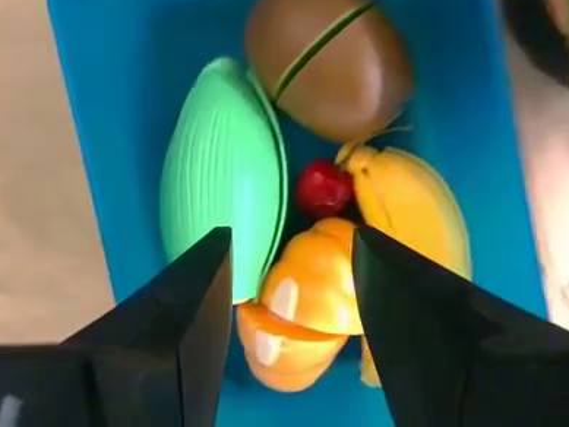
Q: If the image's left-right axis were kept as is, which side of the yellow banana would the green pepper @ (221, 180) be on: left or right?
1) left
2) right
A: 1)
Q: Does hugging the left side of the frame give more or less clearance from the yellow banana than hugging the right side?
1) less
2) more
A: 2)
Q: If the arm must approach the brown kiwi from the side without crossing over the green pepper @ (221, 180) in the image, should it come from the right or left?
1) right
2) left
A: 1)
